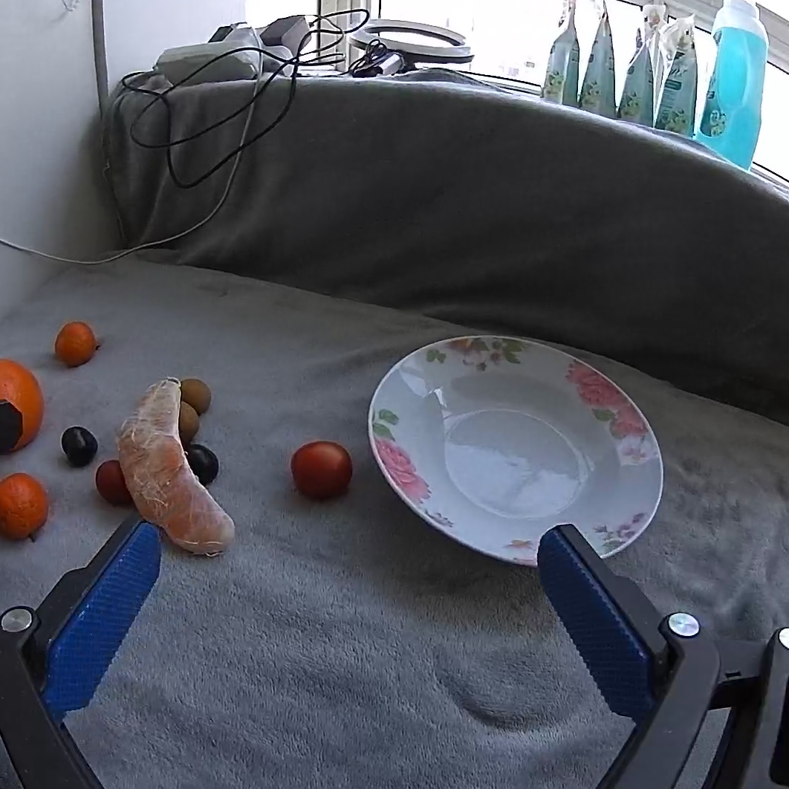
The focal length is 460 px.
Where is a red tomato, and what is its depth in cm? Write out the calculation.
Position in the image: (319, 466)
Opposite edges: (293, 475), (351, 464)
Span in pixels = sqrt((351 - 293)**2 + (475 - 464)**2) = 59 px
Actual span ~ 3.1 cm
Distance from the camera = focal length * actual span / span in pixels = 460 * 3.1 / 59 = 24.2 cm
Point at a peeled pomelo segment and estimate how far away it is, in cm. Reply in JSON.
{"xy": [166, 490], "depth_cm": 21.5}
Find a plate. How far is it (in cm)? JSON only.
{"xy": [501, 440], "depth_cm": 27.2}
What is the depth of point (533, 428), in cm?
27.9
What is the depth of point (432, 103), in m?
0.30
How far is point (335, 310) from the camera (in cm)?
38.4
